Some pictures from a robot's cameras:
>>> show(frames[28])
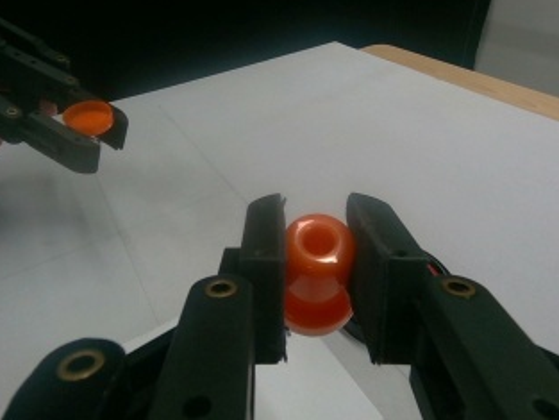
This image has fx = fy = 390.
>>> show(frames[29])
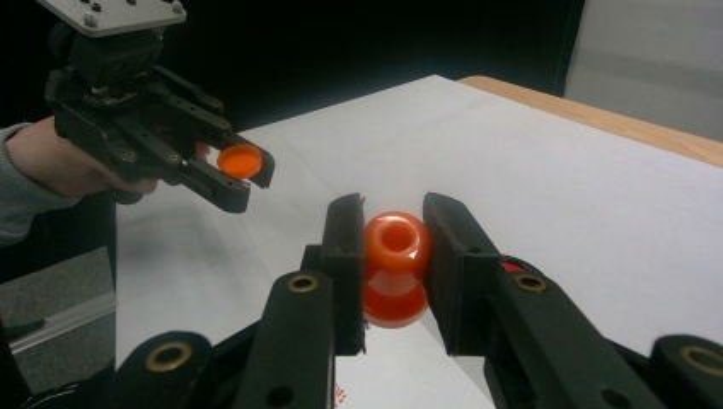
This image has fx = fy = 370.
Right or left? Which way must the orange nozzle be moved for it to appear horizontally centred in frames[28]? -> Right
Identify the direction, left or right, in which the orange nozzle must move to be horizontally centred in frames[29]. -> Right
